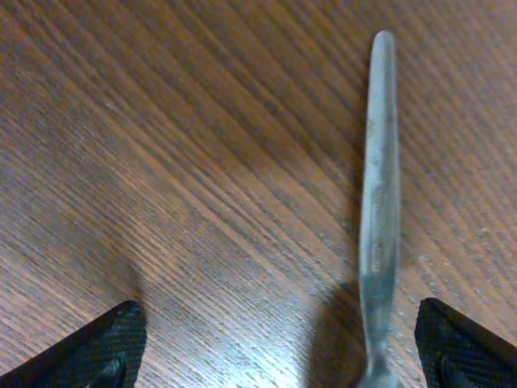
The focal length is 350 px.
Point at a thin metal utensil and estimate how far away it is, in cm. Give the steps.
Location: (379, 238)
Edge pixels: (361, 209), (399, 209)
Size in the image = 399 - 361 = 38 px
Real size ≈ 1.1 cm
Depth = focal length * real size / size in the image = 350 * 1.1 / 38 = 10.1 cm
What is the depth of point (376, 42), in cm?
9.1
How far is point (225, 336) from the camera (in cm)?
10.4
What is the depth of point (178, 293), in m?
0.10
